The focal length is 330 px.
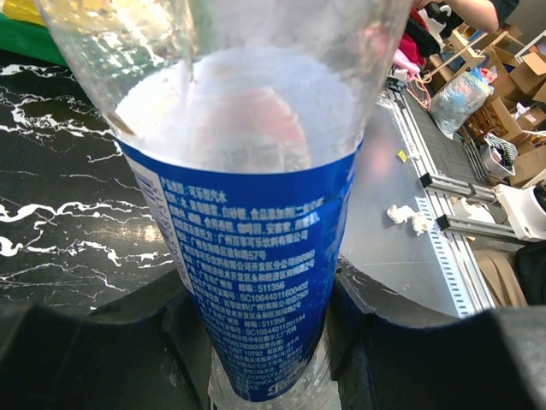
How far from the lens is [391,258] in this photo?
604 millimetres

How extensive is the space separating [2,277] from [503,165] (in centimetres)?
339.1

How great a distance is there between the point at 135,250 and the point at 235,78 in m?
0.397

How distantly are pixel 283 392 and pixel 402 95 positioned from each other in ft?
3.366

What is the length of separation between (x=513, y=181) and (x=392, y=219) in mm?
2953

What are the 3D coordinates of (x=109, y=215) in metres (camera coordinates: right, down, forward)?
(-0.205, 0.013, 0.416)

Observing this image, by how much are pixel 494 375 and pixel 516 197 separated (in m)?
1.039

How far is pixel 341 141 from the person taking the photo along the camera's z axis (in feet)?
0.211

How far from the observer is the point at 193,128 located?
0.058 metres

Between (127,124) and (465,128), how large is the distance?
12.316 ft

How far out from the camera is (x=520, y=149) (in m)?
3.045

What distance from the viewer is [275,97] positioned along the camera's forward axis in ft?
0.182

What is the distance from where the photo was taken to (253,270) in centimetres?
7.2

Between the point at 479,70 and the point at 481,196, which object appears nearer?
the point at 481,196

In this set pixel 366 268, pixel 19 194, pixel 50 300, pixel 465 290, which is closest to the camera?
pixel 50 300

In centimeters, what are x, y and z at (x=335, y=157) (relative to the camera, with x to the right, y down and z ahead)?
(1.2, -0.9, 6.5)

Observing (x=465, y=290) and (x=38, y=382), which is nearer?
(x=38, y=382)

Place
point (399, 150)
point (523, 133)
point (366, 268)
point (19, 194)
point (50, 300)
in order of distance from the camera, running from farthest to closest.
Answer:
1. point (523, 133)
2. point (399, 150)
3. point (366, 268)
4. point (19, 194)
5. point (50, 300)

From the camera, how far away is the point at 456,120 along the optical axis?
2986 millimetres

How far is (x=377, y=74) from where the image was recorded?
0.063m

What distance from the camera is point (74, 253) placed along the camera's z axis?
37.6 centimetres

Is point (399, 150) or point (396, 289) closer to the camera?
point (396, 289)

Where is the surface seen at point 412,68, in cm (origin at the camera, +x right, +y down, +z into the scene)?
(35.7, -35.0, 85.2)
